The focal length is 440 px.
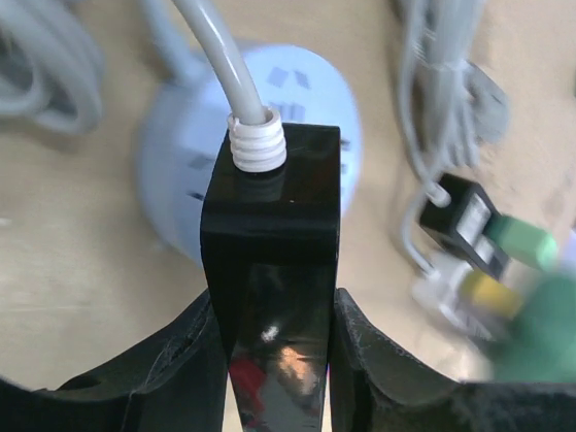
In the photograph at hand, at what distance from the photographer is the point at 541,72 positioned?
424 millimetres

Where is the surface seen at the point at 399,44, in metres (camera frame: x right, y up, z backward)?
(0.069, 0.105, -0.270)

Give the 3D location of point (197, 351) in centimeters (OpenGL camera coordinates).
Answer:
(-1.8, -2.7, -9.0)

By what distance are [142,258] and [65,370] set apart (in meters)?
0.06

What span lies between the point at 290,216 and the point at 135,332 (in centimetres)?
14.7

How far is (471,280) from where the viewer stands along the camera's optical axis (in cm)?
36.8

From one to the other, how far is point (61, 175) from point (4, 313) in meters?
0.06

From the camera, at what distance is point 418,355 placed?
44.7 cm

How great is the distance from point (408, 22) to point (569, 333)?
19.0cm

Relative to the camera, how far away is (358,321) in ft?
0.35

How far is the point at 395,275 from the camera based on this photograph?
0.36 metres

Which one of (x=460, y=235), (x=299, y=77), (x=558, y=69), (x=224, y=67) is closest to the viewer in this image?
(x=224, y=67)

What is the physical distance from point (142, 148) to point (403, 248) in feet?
0.77

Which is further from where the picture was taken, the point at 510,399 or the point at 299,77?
the point at 299,77

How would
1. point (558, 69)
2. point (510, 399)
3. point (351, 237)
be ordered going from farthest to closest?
point (558, 69) > point (351, 237) > point (510, 399)

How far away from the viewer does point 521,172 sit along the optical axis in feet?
1.55

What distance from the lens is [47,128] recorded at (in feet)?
0.53

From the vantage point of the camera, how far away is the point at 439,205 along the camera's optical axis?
34.1 centimetres

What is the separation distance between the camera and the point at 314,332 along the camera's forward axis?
11.7 cm

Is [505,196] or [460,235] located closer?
[460,235]

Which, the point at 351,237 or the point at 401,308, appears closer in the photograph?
the point at 351,237

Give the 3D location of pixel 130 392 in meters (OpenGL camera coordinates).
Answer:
(-0.023, -0.025, -0.064)

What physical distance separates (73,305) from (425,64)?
22.7cm
